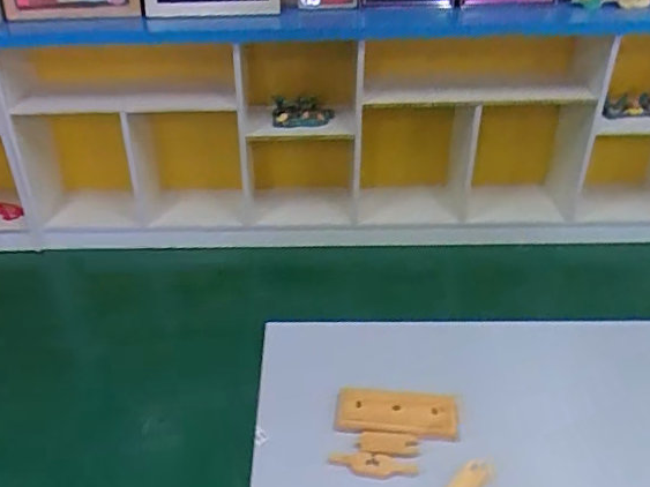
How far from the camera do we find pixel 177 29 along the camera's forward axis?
2222mm

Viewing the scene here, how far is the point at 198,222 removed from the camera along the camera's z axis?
2.440 metres

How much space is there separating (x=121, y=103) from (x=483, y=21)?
1262mm

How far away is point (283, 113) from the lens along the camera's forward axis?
2252 millimetres

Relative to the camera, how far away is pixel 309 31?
228.1cm

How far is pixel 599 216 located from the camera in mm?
2370

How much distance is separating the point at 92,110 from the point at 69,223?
0.480 m

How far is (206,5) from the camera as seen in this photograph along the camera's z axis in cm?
220.4

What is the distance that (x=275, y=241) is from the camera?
254.6cm

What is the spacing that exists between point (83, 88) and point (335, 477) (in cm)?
194.1

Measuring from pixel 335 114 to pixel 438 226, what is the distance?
22.89 inches

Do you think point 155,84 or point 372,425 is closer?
point 372,425

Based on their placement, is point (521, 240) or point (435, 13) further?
point (521, 240)

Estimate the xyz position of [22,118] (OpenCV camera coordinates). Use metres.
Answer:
(-1.137, -0.469, 2.396)

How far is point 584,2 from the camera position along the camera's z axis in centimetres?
220.4

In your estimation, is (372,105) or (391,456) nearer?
(391,456)

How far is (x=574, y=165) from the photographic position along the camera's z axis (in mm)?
2384

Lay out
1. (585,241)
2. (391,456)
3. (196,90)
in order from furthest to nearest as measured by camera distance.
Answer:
(585,241) → (196,90) → (391,456)

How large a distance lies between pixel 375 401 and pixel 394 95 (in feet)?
5.617

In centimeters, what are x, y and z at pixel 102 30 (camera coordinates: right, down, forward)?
(-76.7, -72.9, 222.8)

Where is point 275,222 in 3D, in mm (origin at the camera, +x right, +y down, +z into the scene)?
(-196, -81, 2518)

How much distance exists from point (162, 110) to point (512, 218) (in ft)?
4.364

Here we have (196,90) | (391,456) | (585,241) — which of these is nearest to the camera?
(391,456)
